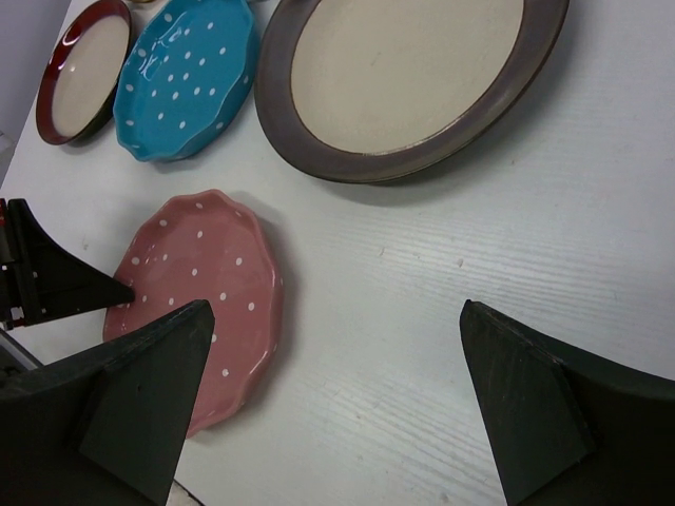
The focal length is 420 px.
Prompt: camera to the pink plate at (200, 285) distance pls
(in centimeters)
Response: Approximately 35.1 cm.

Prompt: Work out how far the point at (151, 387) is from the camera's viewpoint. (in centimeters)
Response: I'd estimate 10.2 cm.

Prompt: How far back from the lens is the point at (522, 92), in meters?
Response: Looks like 0.222 m.

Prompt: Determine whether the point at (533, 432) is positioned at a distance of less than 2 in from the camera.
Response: No

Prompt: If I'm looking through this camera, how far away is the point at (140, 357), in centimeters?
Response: It's 9.7 cm away.

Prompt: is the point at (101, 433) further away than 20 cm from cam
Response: No

